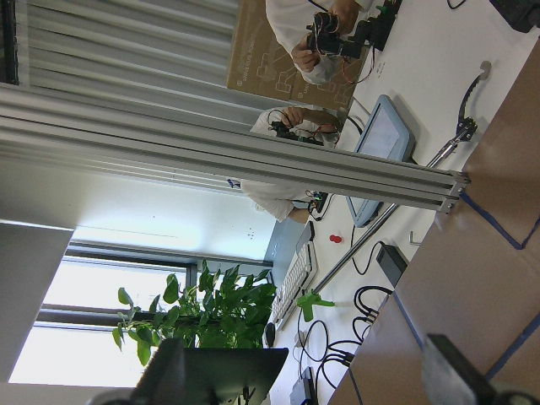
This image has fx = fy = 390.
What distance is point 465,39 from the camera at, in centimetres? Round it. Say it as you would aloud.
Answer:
Seventy-seven centimetres.
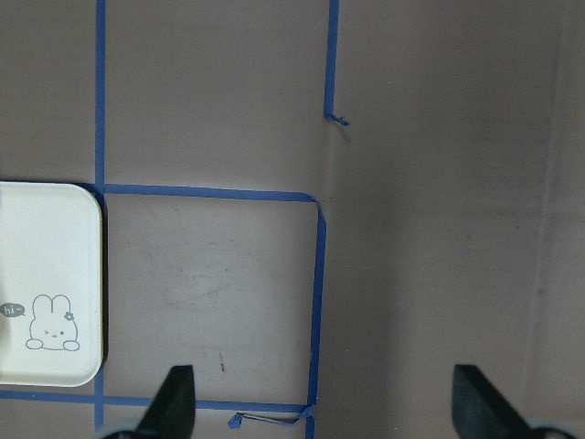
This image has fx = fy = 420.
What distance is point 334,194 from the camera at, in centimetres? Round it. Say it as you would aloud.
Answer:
Forty-six centimetres.
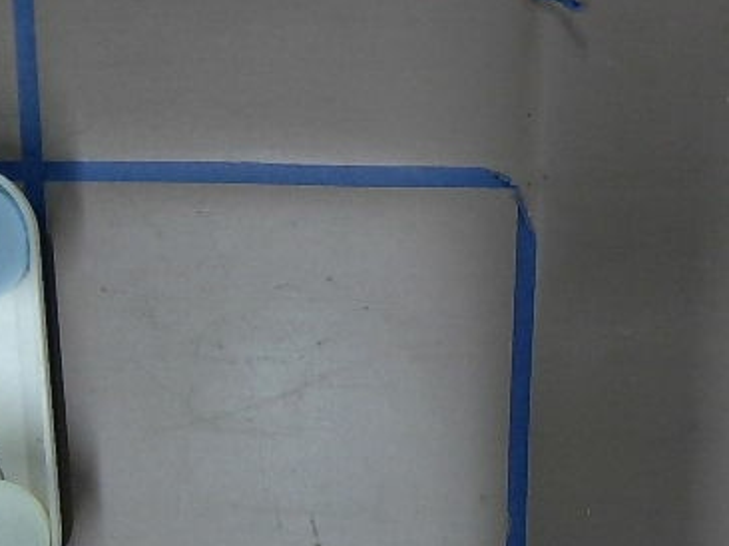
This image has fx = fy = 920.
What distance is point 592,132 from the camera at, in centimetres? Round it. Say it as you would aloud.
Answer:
Forty-four centimetres.
